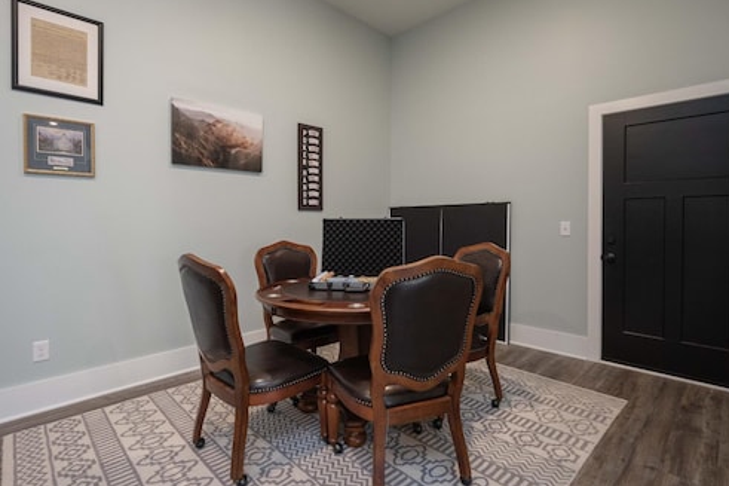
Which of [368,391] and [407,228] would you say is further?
[407,228]

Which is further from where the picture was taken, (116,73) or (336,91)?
(336,91)

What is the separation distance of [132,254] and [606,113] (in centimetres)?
384

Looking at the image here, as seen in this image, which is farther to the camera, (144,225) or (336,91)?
(336,91)

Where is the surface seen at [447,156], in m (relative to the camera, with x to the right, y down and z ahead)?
(0.92, -0.96, 4.12)

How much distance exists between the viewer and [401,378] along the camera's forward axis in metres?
1.55

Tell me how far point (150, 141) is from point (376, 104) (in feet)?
8.52

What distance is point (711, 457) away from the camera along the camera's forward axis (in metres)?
1.89

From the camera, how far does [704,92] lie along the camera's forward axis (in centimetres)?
259

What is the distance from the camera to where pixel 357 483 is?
68.0 inches

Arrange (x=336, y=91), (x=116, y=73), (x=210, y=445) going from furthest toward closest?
(x=336, y=91) → (x=116, y=73) → (x=210, y=445)

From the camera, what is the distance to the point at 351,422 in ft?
6.69

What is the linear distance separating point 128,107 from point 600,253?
12.5 feet

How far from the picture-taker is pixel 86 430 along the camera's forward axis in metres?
2.18

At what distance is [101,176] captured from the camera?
257 centimetres

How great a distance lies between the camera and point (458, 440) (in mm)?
1702

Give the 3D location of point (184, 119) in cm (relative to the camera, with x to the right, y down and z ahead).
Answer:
(-141, -97, 292)

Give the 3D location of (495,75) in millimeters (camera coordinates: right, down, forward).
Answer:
(1316, -1696, 3700)

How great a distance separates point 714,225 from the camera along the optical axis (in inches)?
103

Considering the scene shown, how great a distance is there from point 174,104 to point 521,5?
3239 millimetres

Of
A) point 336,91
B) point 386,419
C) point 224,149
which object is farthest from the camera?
point 336,91

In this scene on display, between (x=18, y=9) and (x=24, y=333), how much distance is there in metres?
1.94

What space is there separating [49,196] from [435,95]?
3.61m
